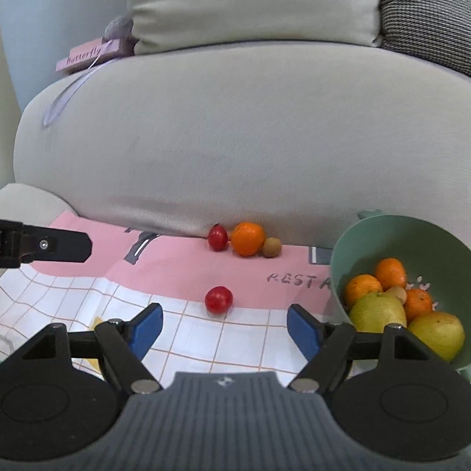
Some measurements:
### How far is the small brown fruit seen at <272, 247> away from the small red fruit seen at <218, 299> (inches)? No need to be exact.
4 inches

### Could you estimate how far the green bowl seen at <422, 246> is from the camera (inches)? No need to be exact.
11 inches

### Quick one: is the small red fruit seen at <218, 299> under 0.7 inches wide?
No

